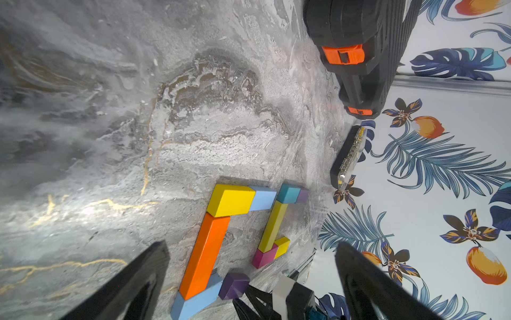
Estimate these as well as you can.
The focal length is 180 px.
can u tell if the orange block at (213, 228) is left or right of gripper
Left, no doubt.
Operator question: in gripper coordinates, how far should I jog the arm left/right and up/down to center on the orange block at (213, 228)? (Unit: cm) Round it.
Move the gripper 4 centimeters left and 7 centimeters down.
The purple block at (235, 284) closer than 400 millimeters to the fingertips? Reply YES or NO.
YES
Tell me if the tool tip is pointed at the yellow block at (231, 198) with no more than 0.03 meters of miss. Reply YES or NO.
NO
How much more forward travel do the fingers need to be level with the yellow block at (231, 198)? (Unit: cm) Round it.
Looks like 9 centimeters.
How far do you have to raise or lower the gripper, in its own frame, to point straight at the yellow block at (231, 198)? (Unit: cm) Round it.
It's 4 centimeters down.
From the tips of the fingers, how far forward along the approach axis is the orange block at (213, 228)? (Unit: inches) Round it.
The orange block at (213, 228) is 3 inches ahead.
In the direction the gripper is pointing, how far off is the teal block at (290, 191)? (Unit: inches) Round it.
8 inches along the approach axis.
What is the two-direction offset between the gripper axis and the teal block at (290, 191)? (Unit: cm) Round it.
The alignment correction needed for the teal block at (290, 191) in the gripper's frame is 7 centimeters right and 12 centimeters down.
